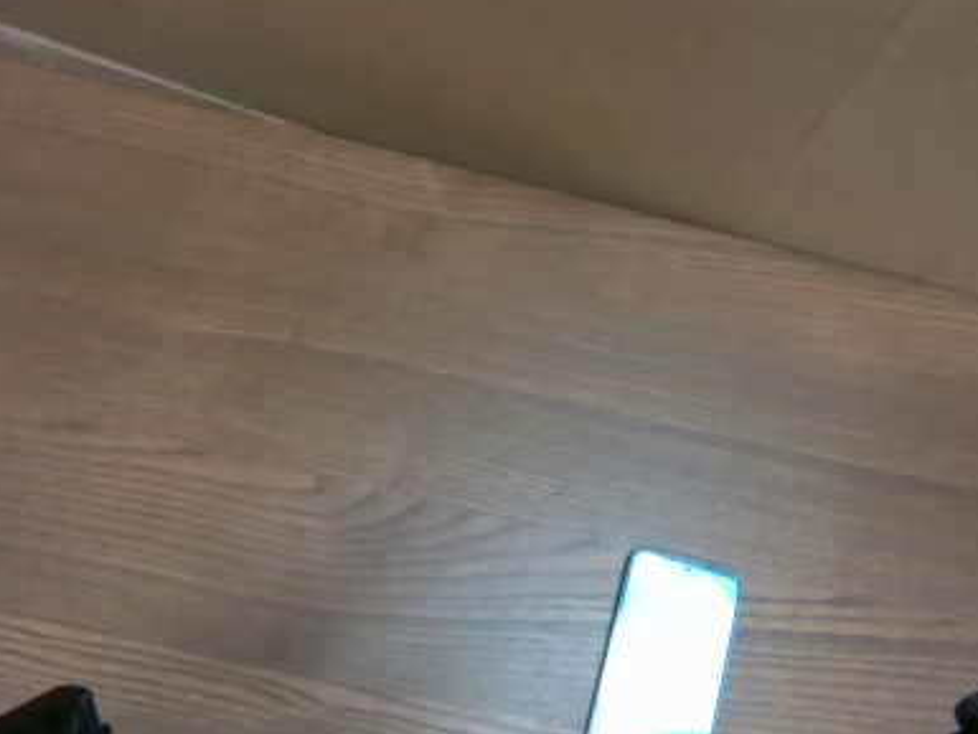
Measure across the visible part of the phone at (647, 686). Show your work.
True size ≈ 7.6 cm
Edge pixels: (599, 675), (718, 702)
Size in the image = √((718 - 599)² + (702 - 675)²) = 122 px
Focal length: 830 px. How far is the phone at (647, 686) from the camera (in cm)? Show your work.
Distance from the camera = focal length × true size / size in the image = 830 × 7.6 / 122 = 51.7 cm
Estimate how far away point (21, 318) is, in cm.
53.4
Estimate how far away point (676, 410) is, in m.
0.577
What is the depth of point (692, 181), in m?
0.588
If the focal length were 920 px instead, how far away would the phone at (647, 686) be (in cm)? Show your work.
Distance from the camera = focal length × true size / size in the image = 920 × 7.6 / 122 = 57.3 cm
